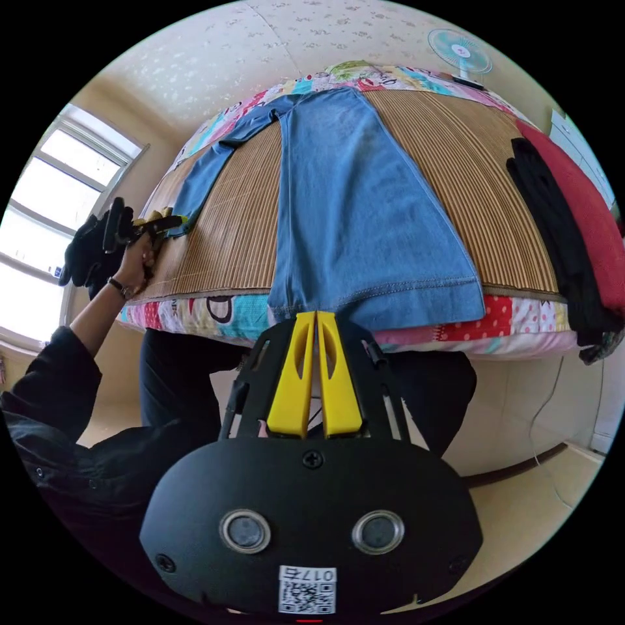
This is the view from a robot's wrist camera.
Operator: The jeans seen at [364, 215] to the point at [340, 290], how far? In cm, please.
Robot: 10.8 centimeters
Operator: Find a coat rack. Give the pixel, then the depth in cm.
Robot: I don't see any coat rack in this image.
